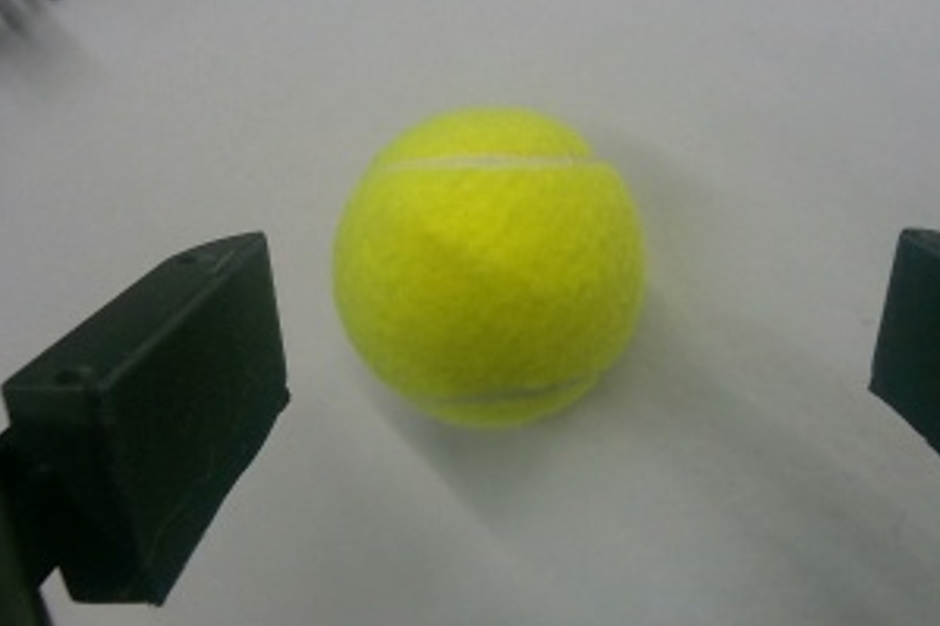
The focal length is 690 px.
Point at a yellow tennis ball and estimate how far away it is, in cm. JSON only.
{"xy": [488, 262], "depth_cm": 11.5}
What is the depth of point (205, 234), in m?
0.227
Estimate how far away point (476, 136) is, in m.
0.126
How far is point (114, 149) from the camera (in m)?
0.267
